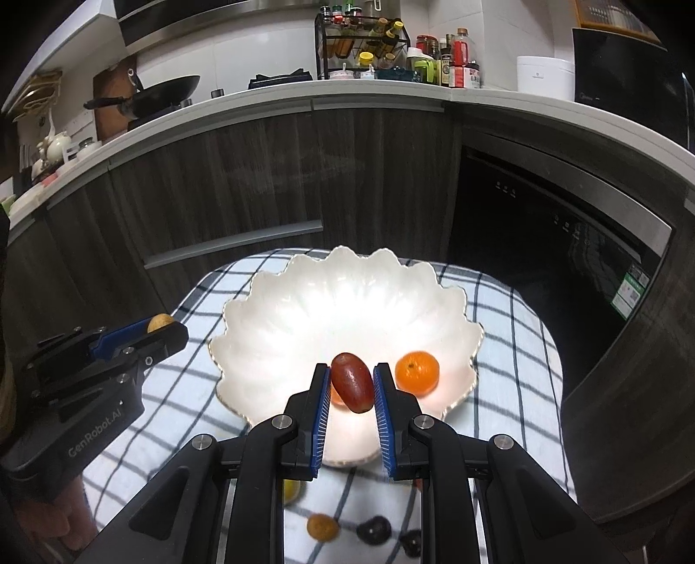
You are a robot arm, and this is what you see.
> whats closer to the camera the checked cloth at (513, 329) or the spot at pixel (300, 475)
spot at pixel (300, 475)
> Which sits in front relative to the camera, the spot at pixel (348, 187) or the oval red grape at (352, 382)?
oval red grape at (352, 382)
> Work out whether the spot at pixel (263, 78) or the small orange fruit at (322, 527) is the more distant one.
spot at pixel (263, 78)
> Find the depth of the white scalloped bowl at (347, 295). Report lengths in centimetres. No need to be exact. Just the number.
37
> Guess how far the spot at pixel (130, 223) is from the lens. Report lengths in centimetres. No need to be exact. Just the number.
55
> The spot at pixel (309, 253) vs the spot at pixel (518, 317), which is nearer the lens?
spot at pixel (518, 317)
> Quick one: depth of the spot at pixel (471, 325) in centimetres? No need to be exact. Just the number.
26
